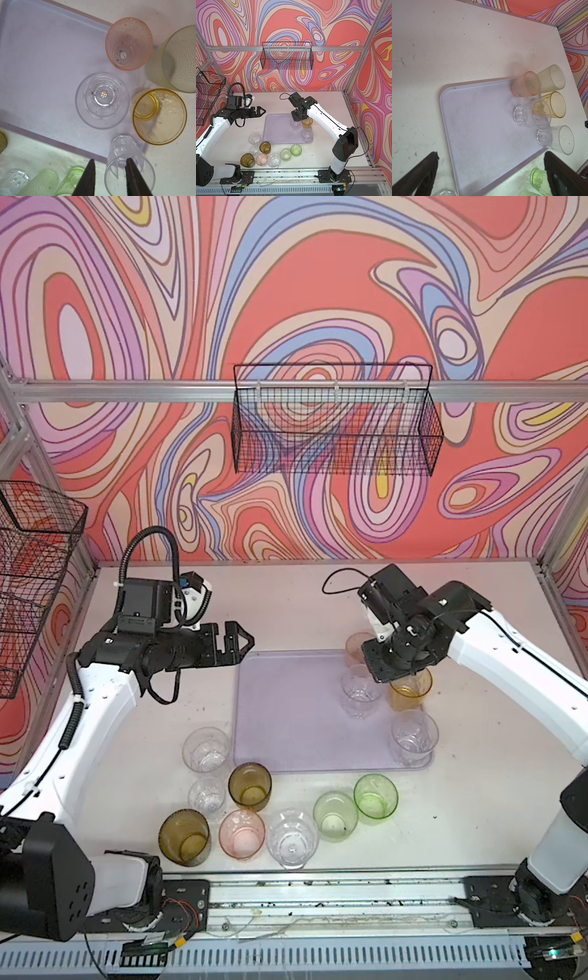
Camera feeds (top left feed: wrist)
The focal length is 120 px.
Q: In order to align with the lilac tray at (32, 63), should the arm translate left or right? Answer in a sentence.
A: The answer is left.
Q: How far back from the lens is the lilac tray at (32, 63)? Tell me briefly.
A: 26.5 centimetres from the camera.
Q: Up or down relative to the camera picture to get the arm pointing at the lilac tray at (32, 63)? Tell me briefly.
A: Needs to go up.
